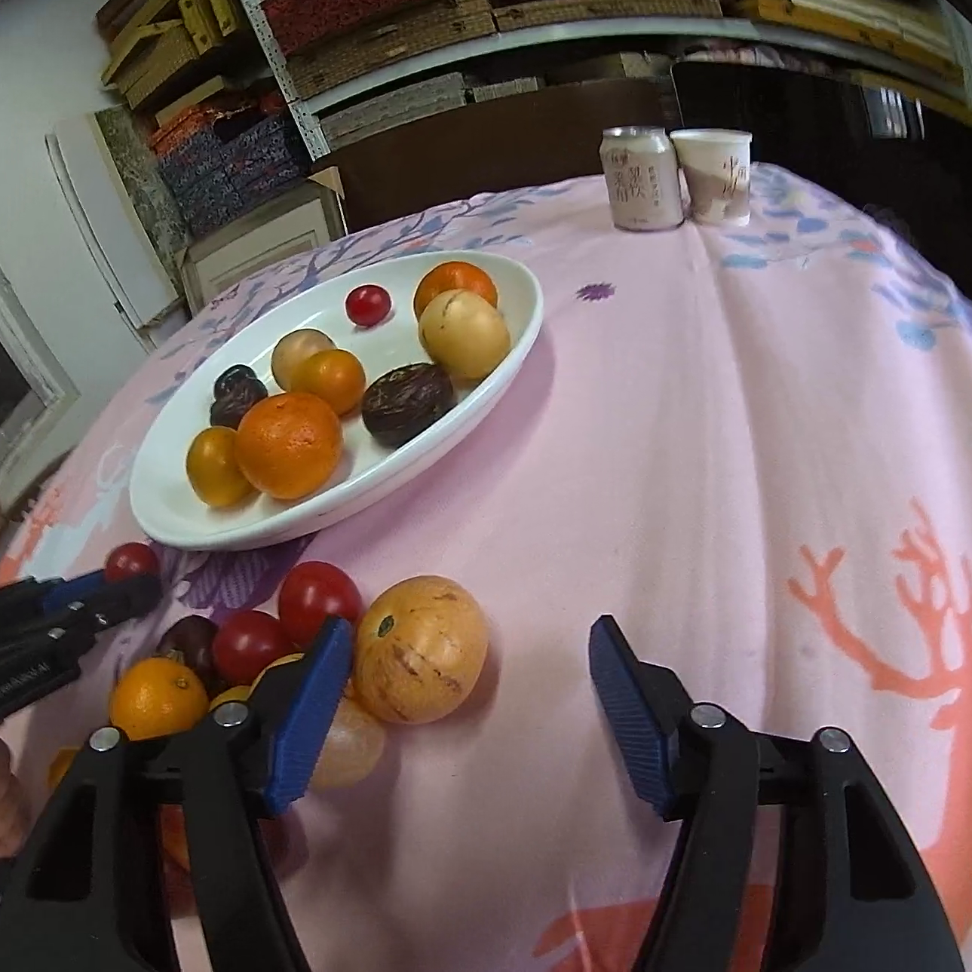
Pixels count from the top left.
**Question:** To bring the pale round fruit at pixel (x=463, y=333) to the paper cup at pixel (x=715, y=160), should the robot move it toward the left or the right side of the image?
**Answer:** Right

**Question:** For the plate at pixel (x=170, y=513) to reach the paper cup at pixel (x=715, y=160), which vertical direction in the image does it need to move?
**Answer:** Up

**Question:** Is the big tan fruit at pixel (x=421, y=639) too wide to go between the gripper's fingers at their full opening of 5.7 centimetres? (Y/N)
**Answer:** N

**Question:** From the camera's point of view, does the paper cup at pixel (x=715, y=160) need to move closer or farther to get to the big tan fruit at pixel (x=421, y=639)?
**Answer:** Closer

